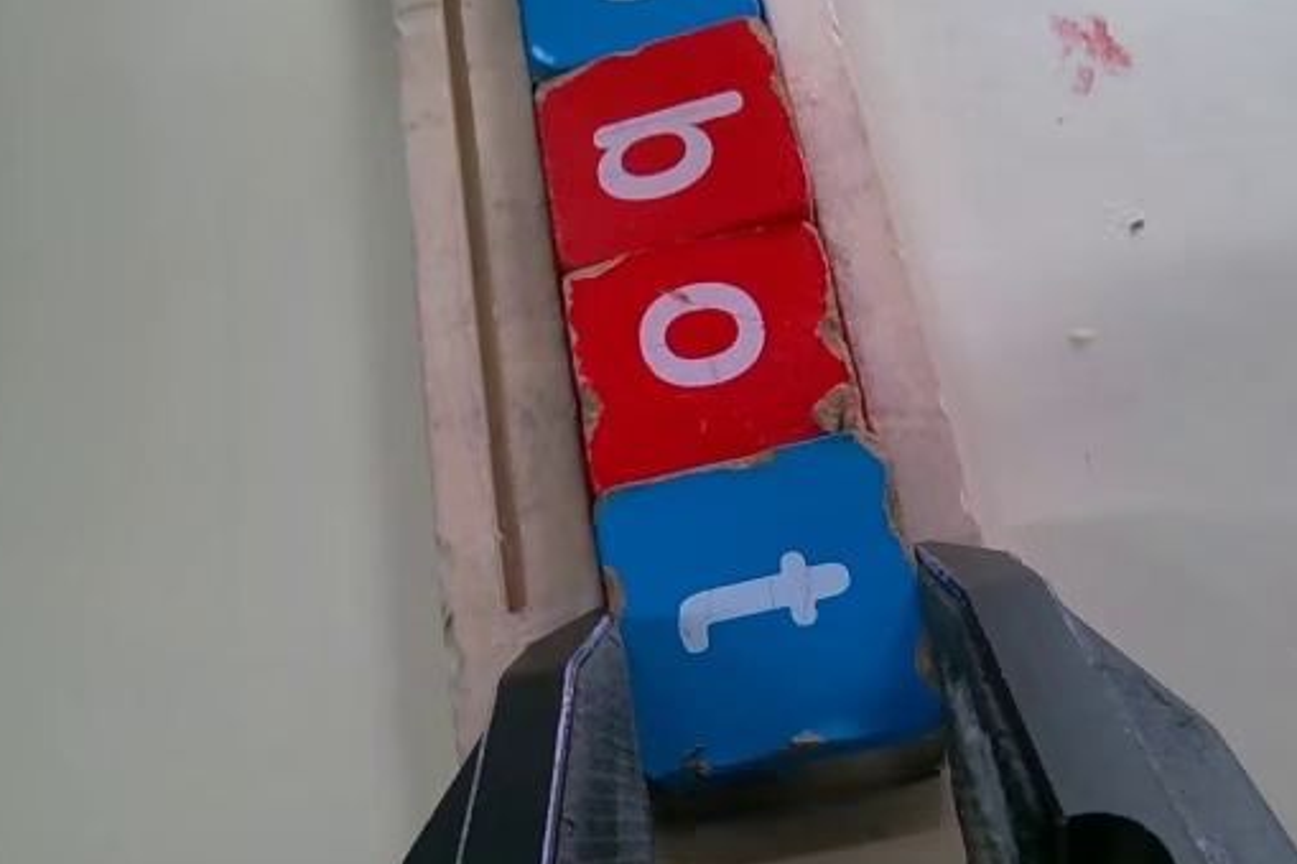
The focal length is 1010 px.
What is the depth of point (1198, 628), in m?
0.112
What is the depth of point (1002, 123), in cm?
13.5
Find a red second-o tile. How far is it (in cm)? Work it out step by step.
Location: (709, 360)
Edges: (580, 381), (837, 320)
Span in pixels = sqrt((837 - 580)^2 + (381 - 320)^2) = 264 px
Real span ≈ 3.0 cm
Distance = focal length * real span / span in pixels = 1010 * 3.0 / 264 = 11.5 cm
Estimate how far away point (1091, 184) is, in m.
0.131
